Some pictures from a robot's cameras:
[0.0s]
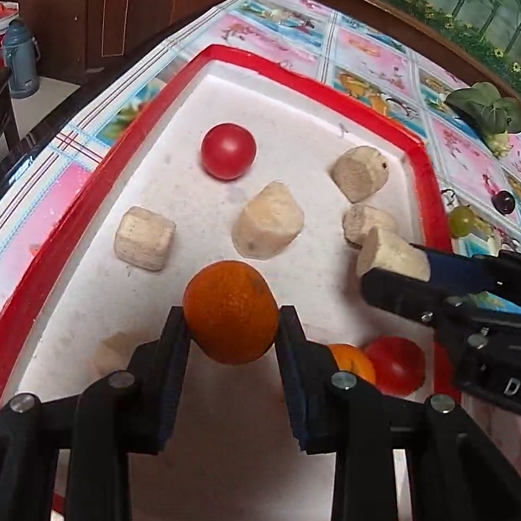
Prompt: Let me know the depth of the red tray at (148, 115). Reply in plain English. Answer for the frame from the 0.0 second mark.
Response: It's 177 mm away.

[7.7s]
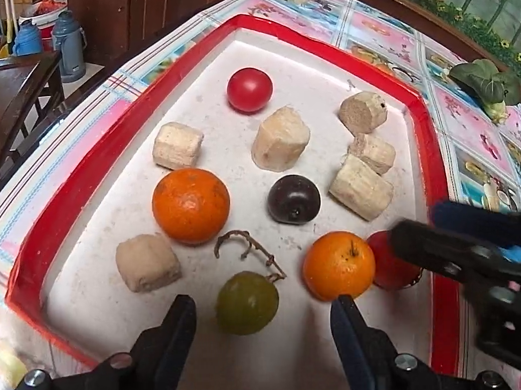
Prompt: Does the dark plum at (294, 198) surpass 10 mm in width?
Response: Yes

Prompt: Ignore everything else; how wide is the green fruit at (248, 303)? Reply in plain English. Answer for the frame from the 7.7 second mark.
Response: Somewhere near 26 mm.

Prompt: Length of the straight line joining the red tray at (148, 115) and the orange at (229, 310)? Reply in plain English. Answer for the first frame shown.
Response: Looks like 125 mm.

